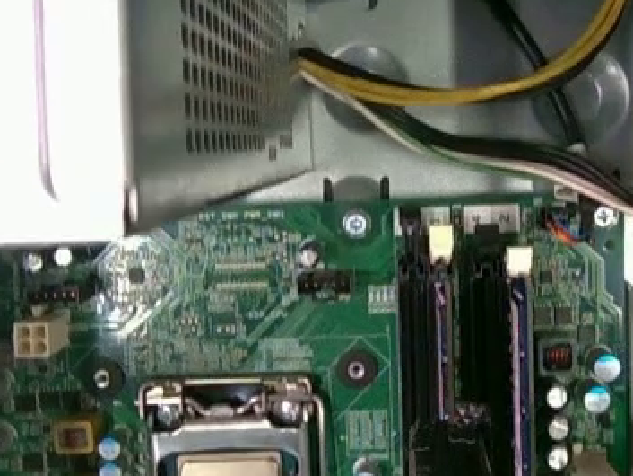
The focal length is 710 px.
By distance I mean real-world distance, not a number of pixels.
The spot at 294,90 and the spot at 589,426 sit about 128 millimetres from each other.
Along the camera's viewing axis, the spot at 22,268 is 222 millimetres out.
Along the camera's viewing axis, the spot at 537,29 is 206 millimetres out.
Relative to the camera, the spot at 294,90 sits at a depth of 186 millimetres.
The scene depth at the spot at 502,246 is 192 millimetres.
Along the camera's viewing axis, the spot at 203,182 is 95 millimetres out.
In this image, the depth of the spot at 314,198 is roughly 219 millimetres.
